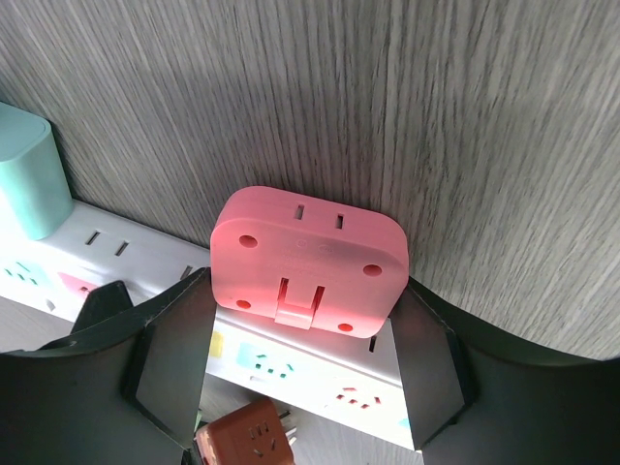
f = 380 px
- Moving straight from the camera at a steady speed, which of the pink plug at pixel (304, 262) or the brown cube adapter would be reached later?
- the brown cube adapter
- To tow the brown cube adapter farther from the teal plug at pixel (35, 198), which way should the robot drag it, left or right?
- right
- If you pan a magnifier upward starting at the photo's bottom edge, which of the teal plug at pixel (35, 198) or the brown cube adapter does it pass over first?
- the brown cube adapter
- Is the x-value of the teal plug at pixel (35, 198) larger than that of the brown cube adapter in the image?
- no
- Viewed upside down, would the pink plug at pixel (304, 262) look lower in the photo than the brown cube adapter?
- yes
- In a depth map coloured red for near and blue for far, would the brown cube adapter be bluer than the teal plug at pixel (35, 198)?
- yes
